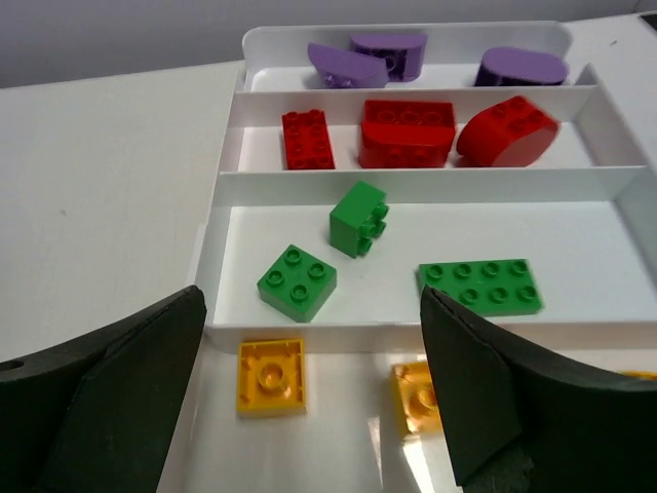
In the camera's frame, moving the white tray at [279, 66] to where the green lego at [298, 285] is takes 2.8 cm right, 18.3 cm down and 14.3 cm back.
With the green lego at [298, 285] as the reference, the green brick at [496, 288] lies to the right in the picture.
In image terms, the vertical direction the green brick at [496, 288] must move to reach the white tray at [279, 66] is up.
Pushing the green brick at [496, 288] to the white tray at [279, 66] moves it, in depth from the camera, farther
